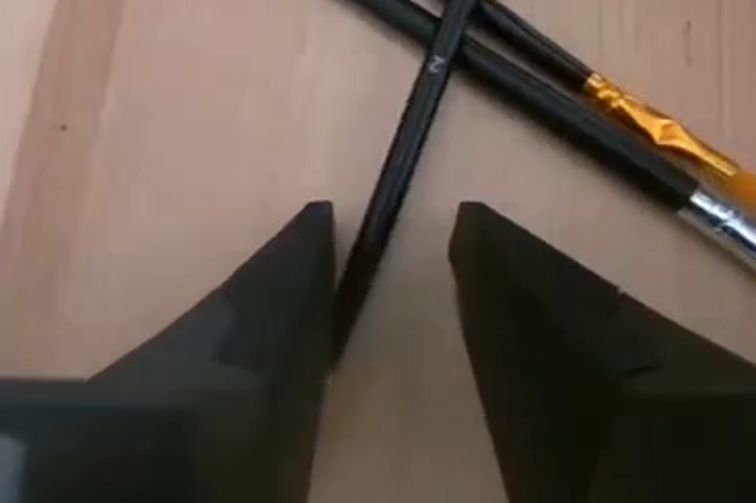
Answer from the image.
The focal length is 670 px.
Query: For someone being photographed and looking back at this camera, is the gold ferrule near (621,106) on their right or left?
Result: left
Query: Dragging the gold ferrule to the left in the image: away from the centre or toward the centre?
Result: toward the centre
